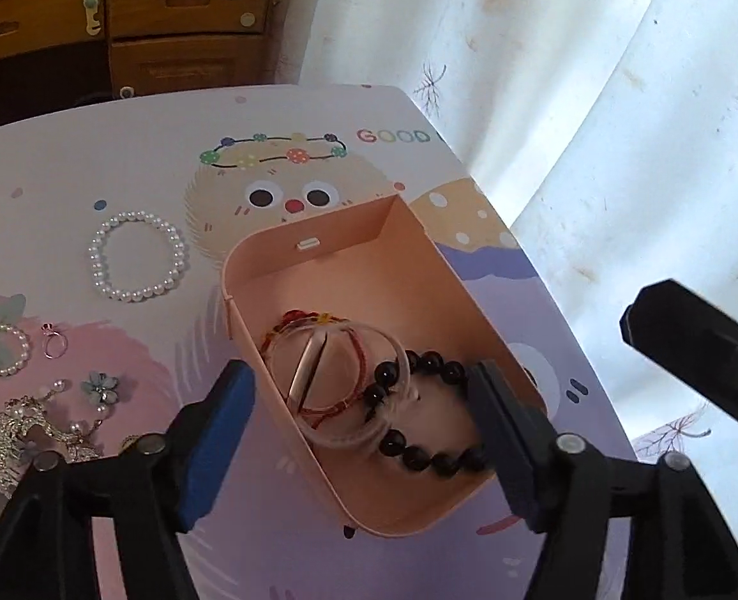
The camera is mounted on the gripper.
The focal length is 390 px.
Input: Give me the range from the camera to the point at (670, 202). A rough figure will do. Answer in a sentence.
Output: The distance between the lens and the point at (670, 202) is 20 cm.
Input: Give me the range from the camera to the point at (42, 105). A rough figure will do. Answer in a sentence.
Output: The distance between the lens and the point at (42, 105) is 57 cm.
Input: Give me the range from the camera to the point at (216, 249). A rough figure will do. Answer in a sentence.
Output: The distance between the lens and the point at (216, 249) is 26 cm.
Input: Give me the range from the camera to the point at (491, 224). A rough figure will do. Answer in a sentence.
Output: The distance between the lens and the point at (491, 224) is 35 cm.
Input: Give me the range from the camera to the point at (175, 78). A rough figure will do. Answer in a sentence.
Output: The distance between the lens and the point at (175, 78) is 67 cm.
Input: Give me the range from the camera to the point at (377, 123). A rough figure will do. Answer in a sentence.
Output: The distance between the lens and the point at (377, 123) is 39 cm.
